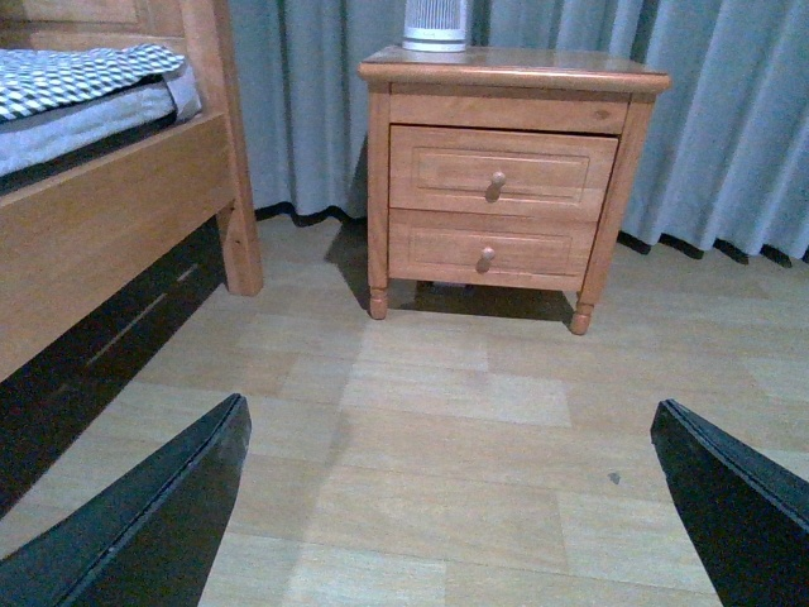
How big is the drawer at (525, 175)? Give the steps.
Physical size ≈ 36.8 cm
Endpoints: (391, 167), (608, 180)
Size in the image = √((608 − 391)² + (180 − 167)²) = 217 px
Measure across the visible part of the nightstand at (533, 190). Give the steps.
Physical size ≈ 44.0 cm
Endpoints: (369, 181), (627, 196)
Size in the image = √((627 − 369)² + (196 − 181)²) = 258 px
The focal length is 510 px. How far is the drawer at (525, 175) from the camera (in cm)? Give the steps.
Distance = focal length × physical size ÷ size in the image = 510 × 36.8 ÷ 217 = 86.5 cm
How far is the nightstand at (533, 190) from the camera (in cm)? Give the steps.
Distance = focal length × physical size ÷ size in the image = 510 × 44.0 ÷ 258 = 87.0 cm
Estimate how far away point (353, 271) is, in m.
1.217
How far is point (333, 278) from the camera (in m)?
1.177
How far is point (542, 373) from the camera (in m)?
0.905
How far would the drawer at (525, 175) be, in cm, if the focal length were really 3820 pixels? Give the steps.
Distance = focal length × physical size ÷ size in the image = 3820 × 36.8 ÷ 217 = 647.8 cm
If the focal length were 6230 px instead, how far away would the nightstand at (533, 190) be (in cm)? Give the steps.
Distance = focal length × physical size ÷ size in the image = 6230 × 44.0 ÷ 258 = 1062.5 cm
